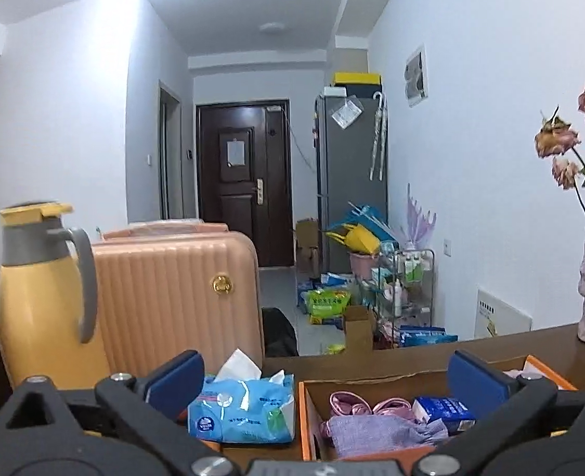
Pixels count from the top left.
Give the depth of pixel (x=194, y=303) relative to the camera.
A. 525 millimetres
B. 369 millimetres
A
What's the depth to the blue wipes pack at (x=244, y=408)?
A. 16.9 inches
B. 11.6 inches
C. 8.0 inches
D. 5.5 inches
A
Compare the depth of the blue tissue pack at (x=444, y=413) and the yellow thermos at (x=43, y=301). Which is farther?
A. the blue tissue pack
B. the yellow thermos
A
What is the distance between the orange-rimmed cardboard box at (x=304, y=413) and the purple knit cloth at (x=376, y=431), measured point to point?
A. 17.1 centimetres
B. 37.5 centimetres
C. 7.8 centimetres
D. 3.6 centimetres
C
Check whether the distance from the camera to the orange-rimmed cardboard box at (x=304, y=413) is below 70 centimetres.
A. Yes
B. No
A
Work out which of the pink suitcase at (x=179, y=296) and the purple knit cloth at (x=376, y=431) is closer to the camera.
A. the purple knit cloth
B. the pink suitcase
A
